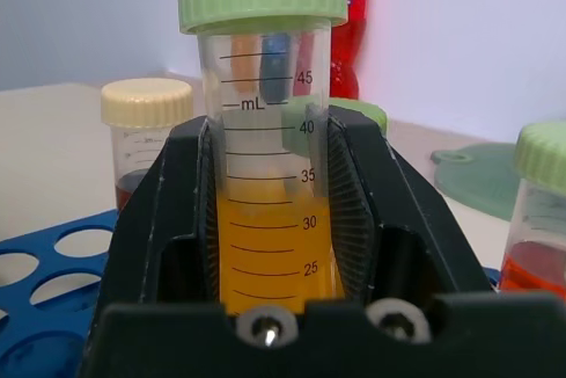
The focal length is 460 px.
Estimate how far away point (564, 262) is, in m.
0.13
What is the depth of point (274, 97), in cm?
8.4
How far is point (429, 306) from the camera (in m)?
0.06
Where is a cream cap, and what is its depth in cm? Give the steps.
Pixel: (136, 102)
Endpoints: (101, 103), (192, 103)
Size in pixels = 192 - 101 = 91 px
Actual size ~ 3.4 cm
Distance from the camera = focal length * actual size / size in pixels = 460 * 3.4 / 91 = 17.2 cm
